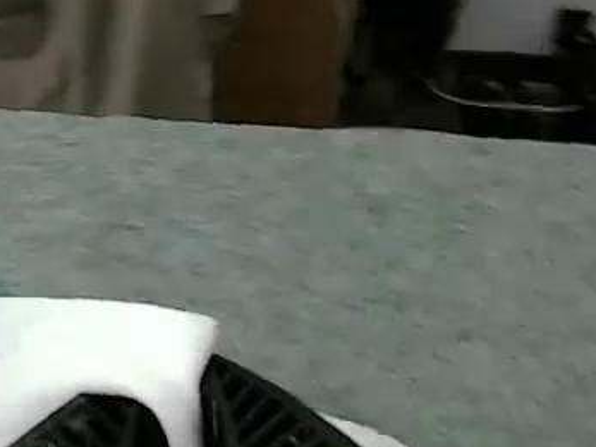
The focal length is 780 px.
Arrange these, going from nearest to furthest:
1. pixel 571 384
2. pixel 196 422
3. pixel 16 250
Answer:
pixel 196 422 < pixel 571 384 < pixel 16 250

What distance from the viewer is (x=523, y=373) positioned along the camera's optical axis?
37.1cm

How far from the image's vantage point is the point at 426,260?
0.421 metres

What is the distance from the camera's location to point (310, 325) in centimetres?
38.6

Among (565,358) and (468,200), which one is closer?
(565,358)

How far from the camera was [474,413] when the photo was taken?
354 millimetres

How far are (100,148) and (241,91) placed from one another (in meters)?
0.568

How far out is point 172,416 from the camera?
121 mm

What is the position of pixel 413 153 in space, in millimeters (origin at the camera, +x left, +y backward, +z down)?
(-70, -485, -42)

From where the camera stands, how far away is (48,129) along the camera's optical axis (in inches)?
19.37

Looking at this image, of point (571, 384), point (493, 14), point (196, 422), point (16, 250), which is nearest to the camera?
point (196, 422)

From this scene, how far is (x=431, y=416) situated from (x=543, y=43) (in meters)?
1.028

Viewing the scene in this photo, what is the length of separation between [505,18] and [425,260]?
912mm

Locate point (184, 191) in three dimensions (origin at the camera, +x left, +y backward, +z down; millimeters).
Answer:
(66, -454, -19)

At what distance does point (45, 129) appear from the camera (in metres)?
0.492

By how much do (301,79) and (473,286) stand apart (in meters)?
0.661

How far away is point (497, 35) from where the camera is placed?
4.113 ft

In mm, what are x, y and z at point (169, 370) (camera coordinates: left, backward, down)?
(21, -126, 24)

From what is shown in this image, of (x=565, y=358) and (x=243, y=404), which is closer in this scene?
(x=243, y=404)

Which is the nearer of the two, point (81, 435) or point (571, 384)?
point (81, 435)

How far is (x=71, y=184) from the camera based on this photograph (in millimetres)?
455

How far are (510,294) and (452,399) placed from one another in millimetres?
74

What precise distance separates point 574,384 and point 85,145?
0.307 metres
